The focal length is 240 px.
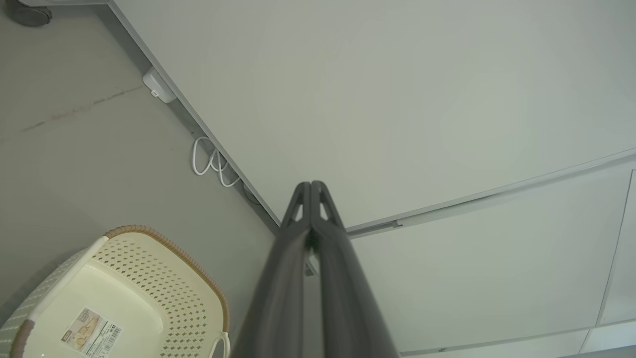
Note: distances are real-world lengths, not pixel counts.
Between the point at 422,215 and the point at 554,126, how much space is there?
0.466 meters

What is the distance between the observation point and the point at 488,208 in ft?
2.738

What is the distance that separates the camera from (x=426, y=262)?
102.0cm

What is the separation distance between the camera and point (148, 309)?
0.473m

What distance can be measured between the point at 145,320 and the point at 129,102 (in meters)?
0.507

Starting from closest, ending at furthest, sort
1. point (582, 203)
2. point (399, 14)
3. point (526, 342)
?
point (399, 14)
point (582, 203)
point (526, 342)

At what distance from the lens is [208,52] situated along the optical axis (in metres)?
0.606

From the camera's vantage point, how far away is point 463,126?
2.224ft

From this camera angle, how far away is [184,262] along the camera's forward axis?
0.434m

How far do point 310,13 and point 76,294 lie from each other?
0.703m

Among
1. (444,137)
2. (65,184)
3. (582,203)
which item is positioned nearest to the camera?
(65,184)

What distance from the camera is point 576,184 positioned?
748 millimetres

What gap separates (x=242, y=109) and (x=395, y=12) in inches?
17.93

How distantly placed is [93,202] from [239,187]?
47.1cm

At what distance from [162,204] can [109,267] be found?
0.193 meters

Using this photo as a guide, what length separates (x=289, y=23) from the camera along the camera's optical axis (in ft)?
1.836

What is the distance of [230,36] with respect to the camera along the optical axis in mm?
582

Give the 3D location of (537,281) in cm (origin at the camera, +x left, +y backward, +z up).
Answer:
(-97.1, -102.6, -48.3)

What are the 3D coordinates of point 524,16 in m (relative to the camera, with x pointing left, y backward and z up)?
(-0.467, -0.521, 0.351)

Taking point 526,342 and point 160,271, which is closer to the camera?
point 160,271

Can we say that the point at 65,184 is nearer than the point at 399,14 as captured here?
Yes

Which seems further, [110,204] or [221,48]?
[221,48]

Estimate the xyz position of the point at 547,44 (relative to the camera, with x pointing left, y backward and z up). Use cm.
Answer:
(-54.8, -54.9, 30.4)
